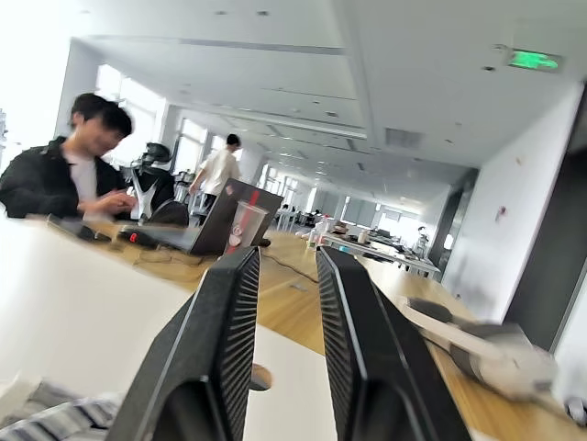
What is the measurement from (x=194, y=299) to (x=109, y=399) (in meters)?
0.25

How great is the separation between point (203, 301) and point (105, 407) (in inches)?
9.74

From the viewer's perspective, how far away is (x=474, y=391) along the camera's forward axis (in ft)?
1.56

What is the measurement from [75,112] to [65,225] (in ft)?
1.76

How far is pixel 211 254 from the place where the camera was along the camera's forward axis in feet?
2.52

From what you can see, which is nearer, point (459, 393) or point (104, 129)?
point (459, 393)

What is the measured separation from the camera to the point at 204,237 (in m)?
0.73

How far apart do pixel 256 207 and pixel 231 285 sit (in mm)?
710

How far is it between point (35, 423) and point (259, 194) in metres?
0.63

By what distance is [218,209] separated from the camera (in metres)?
0.72

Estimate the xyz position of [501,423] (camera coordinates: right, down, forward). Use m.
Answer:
(0.311, 0.274, 0.407)

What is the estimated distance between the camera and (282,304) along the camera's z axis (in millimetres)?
632

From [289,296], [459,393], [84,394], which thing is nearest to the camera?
[84,394]

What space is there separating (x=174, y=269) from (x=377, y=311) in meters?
0.63

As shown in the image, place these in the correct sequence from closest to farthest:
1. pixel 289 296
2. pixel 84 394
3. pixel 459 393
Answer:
pixel 84 394 < pixel 459 393 < pixel 289 296

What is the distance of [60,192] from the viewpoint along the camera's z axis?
959 millimetres

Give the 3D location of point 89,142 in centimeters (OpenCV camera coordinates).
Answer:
(-70.7, -33.1, 97.7)

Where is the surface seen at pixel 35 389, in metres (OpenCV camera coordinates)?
(-0.209, 0.124, 0.223)

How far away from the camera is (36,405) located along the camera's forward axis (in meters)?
0.21

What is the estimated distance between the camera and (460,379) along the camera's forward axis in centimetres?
49.8

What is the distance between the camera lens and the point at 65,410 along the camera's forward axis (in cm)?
21.4

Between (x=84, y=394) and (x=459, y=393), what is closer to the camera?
(x=84, y=394)

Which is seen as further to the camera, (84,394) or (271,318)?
(271,318)
